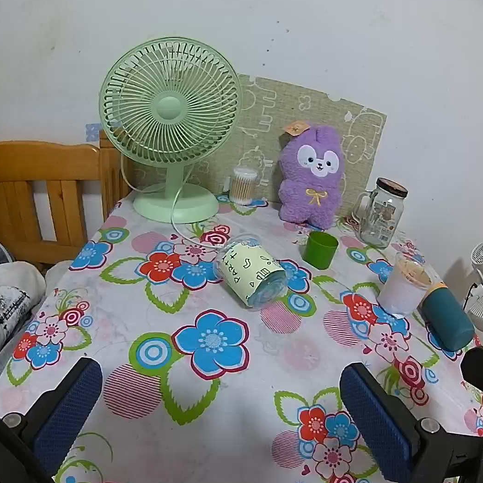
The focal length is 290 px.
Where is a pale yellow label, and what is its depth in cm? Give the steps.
Location: (244, 266)
Opposite edges: (228, 285), (264, 250)
Apparent size = sqrt((264 - 228)^2 + (285 - 250)^2) = 50 px
Physical size: about 6.0 cm
Depth = focal length * physical size / apparent size = 290 * 6.0 / 50 = 34.8 cm
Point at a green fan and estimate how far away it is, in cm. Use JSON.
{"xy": [169, 99], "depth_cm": 33.5}
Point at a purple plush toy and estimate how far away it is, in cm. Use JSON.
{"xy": [310, 160], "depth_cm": 51.5}
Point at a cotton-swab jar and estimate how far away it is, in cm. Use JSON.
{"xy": [244, 178], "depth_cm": 57.8}
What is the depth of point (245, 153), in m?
0.591
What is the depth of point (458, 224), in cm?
64.0
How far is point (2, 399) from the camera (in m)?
0.203
